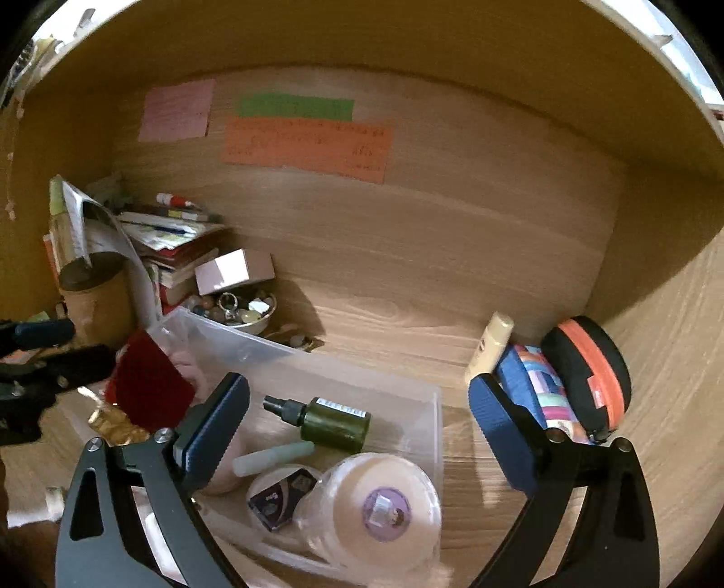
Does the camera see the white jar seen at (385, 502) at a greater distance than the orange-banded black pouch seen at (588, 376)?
No
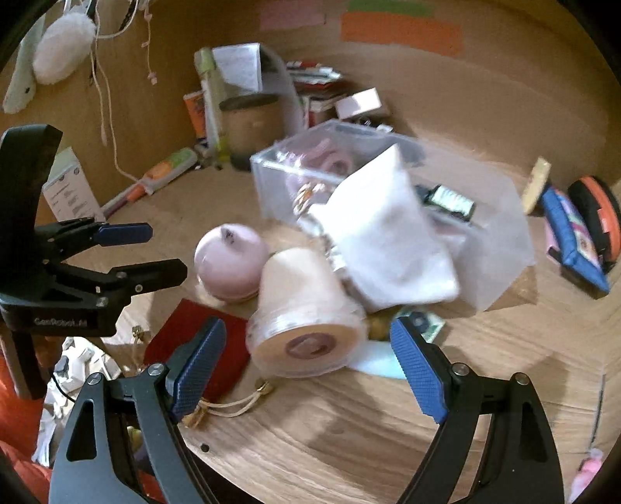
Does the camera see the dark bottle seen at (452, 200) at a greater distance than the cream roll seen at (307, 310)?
Yes
